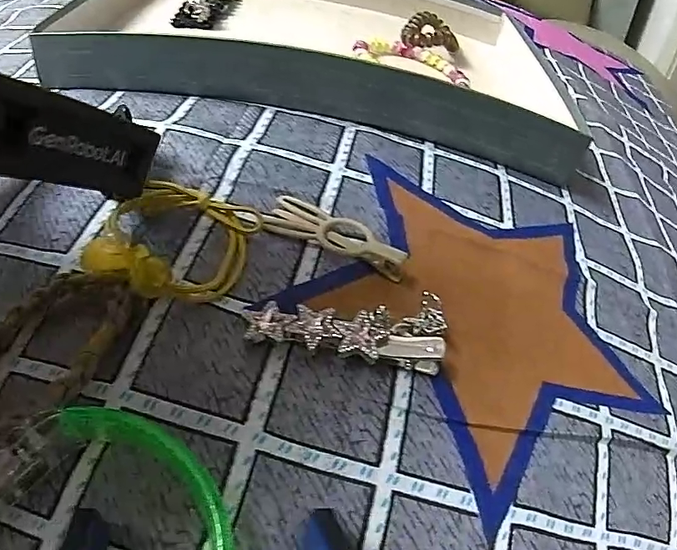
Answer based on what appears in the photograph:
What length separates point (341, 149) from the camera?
0.753ft

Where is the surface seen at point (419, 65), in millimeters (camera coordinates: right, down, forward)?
(58, -136, 313)

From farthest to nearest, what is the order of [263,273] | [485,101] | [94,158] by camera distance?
[485,101], [263,273], [94,158]

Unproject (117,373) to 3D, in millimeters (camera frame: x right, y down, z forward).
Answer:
(-62, 27, 134)

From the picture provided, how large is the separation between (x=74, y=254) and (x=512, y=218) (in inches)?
7.23

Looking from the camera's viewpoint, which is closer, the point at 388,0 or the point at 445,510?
the point at 445,510

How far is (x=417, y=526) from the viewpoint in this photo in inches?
4.93

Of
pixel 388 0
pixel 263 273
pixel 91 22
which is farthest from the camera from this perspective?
pixel 388 0

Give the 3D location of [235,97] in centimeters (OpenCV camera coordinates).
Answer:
(-4.6, -9.0, 24.3)

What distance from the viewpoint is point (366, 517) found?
0.124 m

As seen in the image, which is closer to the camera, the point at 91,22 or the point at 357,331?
the point at 357,331

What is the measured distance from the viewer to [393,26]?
1.201 ft

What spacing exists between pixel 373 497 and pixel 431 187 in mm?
142

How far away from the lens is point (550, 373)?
17.1 cm

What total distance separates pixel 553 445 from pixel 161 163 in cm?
17.9

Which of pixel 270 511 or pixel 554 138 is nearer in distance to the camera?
pixel 270 511

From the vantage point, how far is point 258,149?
0.215 metres

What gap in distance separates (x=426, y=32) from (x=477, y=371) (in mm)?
280

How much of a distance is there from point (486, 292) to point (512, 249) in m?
0.034

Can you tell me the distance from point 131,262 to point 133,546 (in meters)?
0.088

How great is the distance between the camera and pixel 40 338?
0.136m

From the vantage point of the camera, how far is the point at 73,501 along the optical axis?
0.107 m

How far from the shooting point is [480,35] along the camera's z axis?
0.391 metres
